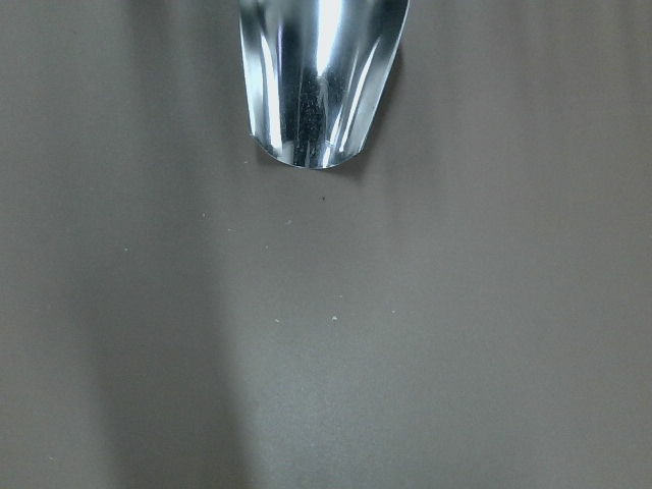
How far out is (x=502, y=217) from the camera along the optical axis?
0.316 metres

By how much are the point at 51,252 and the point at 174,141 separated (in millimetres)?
107

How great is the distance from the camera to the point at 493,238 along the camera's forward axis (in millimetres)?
316

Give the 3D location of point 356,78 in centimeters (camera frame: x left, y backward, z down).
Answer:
(-1.7, -27.7, -9.6)

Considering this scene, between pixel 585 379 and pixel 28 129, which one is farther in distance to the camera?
pixel 585 379

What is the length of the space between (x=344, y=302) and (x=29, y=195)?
0.214m

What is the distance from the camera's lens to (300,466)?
318 mm

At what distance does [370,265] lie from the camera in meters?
0.313

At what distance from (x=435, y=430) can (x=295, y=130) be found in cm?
22.0

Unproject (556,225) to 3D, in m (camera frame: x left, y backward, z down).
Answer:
(-0.155, -0.318, -0.012)

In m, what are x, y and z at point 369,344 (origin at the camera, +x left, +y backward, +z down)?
(-0.028, -0.316, 0.068)

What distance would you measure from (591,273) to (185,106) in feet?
0.959

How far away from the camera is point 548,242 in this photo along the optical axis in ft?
1.046

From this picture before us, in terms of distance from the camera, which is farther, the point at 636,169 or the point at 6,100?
the point at 636,169

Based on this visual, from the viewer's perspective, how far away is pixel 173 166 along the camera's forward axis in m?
0.303

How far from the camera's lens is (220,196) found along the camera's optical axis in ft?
1.003

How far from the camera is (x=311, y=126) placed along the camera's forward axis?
0.287 meters

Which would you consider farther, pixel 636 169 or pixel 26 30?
pixel 636 169

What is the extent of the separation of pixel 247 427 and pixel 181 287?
0.103 meters

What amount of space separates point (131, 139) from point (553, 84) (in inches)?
10.96

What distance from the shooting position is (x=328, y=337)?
314 mm
